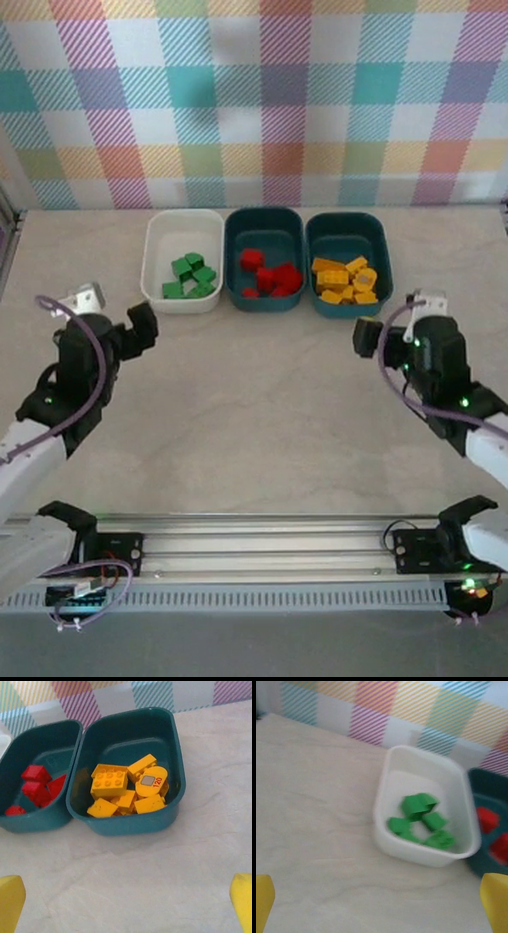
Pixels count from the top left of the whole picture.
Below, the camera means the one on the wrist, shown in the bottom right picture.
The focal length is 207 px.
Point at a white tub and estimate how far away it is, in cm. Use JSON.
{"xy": [420, 857], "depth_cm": 30.2}
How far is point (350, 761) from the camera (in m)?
0.463
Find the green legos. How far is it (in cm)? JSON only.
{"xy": [414, 807], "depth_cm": 36.8}
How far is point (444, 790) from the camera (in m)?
0.455
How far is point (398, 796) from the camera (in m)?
0.419
